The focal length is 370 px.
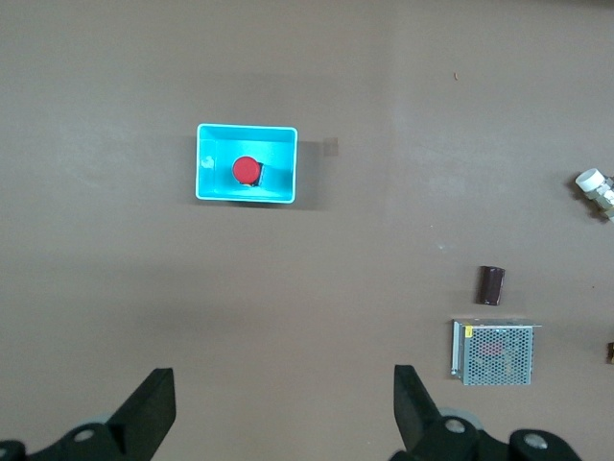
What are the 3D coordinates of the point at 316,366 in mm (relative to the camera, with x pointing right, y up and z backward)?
(10, -224, -631)

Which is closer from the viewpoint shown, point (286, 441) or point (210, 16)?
point (210, 16)

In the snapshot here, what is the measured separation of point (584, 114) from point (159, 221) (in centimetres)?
71.6

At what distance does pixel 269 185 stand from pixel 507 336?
0.456 m

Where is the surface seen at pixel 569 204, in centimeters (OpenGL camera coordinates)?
(43.0, 5.1, -61.0)

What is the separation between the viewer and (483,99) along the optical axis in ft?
1.960

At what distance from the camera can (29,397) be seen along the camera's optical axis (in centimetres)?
63.3

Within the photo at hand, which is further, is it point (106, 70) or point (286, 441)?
point (286, 441)

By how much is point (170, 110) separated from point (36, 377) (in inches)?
19.97

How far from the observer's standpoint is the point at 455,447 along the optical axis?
3.75 inches

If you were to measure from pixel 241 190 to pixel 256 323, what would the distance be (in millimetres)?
222

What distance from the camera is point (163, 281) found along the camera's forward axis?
2.030ft

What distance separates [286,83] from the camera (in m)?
0.595

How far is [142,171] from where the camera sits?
1.986 ft

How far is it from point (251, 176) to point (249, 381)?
35.0 cm

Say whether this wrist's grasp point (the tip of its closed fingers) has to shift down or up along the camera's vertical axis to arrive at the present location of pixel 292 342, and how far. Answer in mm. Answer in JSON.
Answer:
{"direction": "down", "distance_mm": 119}

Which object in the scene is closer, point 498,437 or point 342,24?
point 342,24

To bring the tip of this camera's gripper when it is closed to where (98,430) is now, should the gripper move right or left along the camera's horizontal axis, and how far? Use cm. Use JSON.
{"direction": "left", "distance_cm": 5.0}

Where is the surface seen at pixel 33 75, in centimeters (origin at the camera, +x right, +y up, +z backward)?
(-44.6, 25.6, -59.4)

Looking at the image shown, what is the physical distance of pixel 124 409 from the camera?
4.60 inches

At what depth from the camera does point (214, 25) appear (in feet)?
1.928

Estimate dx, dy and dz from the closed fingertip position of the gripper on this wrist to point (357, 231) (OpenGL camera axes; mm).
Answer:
(88, 67, -449)

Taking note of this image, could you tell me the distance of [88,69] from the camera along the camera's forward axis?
0.593m

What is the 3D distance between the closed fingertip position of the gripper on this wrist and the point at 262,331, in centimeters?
47.8

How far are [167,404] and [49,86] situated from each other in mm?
655
